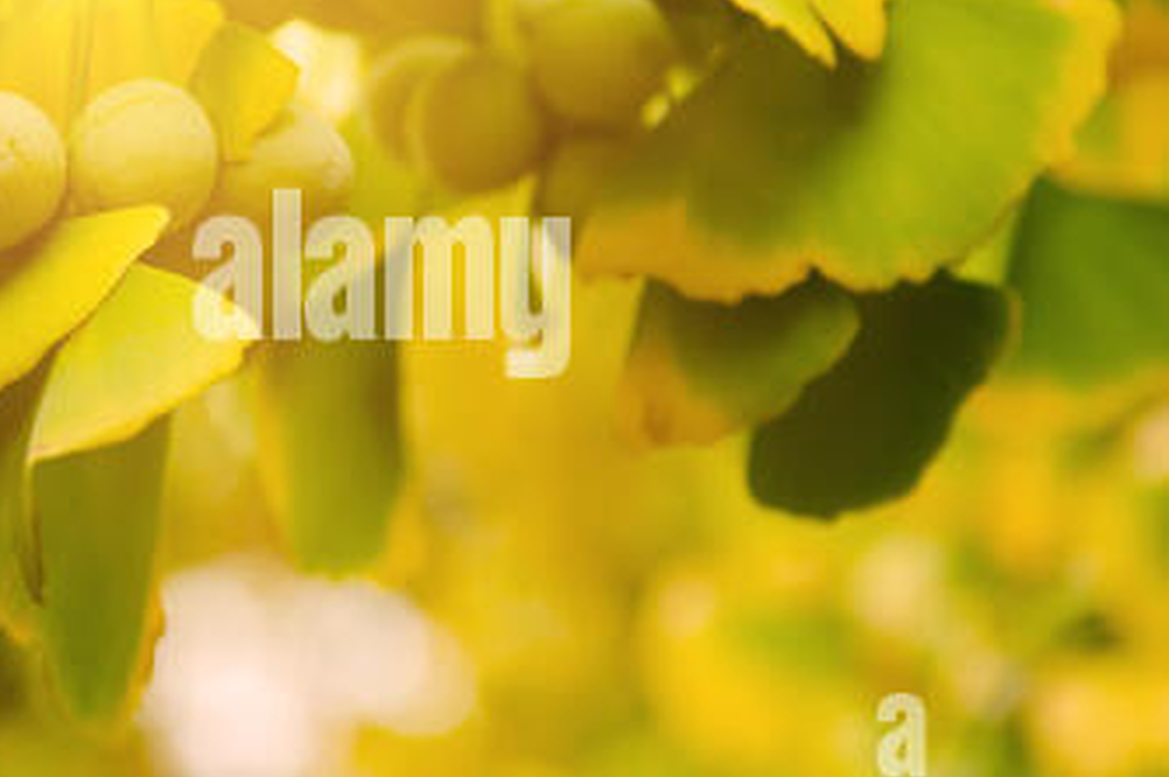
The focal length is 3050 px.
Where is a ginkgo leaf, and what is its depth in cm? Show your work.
Position in the image: (852, 148)
Edge pixels: (579, 260), (1097, 57)
Size in the image = √((1097 − 579)² + (260 − 57)²) = 556 px
Actual size ≈ 8.9 cm
Depth = focal length × actual size / size in the image = 3050 × 8.9 / 556 = 48.8 cm
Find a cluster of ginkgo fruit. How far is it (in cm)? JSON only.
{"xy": [456, 1], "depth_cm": 52.2}
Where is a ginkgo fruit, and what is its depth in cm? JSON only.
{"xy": [1, 162], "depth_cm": 43.5}
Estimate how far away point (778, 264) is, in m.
0.479
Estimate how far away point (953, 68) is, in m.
0.487
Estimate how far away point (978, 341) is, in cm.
52.8
